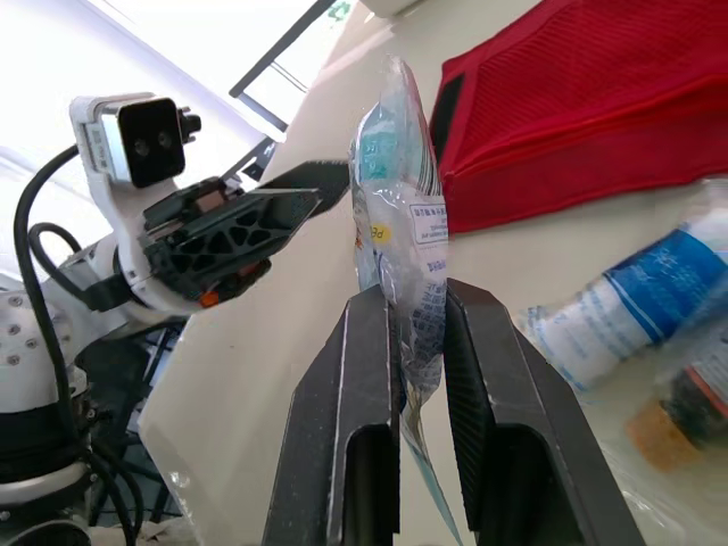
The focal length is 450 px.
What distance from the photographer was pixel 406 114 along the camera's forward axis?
9.2 centimetres

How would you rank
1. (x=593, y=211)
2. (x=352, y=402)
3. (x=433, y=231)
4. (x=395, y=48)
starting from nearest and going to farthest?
1. (x=352, y=402)
2. (x=433, y=231)
3. (x=593, y=211)
4. (x=395, y=48)

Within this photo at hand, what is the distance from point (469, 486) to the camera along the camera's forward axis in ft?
0.224

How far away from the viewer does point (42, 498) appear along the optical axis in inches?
9.91

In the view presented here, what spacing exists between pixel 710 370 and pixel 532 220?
123 millimetres

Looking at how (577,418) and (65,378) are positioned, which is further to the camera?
(65,378)

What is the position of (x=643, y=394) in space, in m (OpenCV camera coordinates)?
(0.102, 0.044, 0.158)

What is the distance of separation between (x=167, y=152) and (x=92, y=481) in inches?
8.48

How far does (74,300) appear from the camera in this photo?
0.818 ft

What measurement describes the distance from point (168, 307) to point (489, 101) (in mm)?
237

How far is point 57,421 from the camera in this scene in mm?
255

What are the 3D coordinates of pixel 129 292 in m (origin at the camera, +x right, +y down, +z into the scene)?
(-0.132, 0.011, 0.243)

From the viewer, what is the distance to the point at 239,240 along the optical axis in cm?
21.0

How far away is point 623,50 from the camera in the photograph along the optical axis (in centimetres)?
22.0

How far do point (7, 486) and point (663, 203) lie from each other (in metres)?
0.366

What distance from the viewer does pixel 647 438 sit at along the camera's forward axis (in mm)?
145

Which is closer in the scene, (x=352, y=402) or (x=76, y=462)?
(x=352, y=402)

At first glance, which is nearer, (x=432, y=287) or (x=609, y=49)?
(x=432, y=287)

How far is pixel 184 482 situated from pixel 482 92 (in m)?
0.416

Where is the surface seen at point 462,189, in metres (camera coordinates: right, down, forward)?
(0.058, -0.050, 0.260)

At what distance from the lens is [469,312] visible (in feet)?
0.249

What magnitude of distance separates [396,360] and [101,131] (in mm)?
217

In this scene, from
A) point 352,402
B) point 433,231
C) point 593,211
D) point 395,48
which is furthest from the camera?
point 395,48
